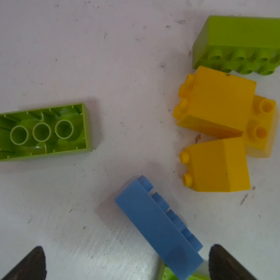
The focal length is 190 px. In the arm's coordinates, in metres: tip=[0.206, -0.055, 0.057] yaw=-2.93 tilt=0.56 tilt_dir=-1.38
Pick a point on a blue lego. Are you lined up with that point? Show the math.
Blue lego: pixel (159, 231)
Where the gripper would land: (122, 228)
Offset right in the image ~ 0.024 m
Offset up in the image ~ 0.006 m
Image right, in the arm's axes = (cos(yaw), sin(yaw)) = (cos(-2.93), sin(-2.93)) = (-0.978, -0.210)
Image up, in the arm's axes = (-sin(yaw), cos(yaw)) = (0.210, -0.978)
Move = offset right * image right + offset up * image up = 0.024 * (-0.978, -0.210) + 0.006 * (0.210, -0.978) = (-0.022, -0.011) m
Target = tip + move = (0.206, -0.055) + (-0.022, -0.011) = (0.184, -0.066) m
Distance to move = sqrt((-0.022)**2 + (-0.011)**2) = 0.025 m
Lined up (within 0.02 m)? 0.025 >= 0.02, so no
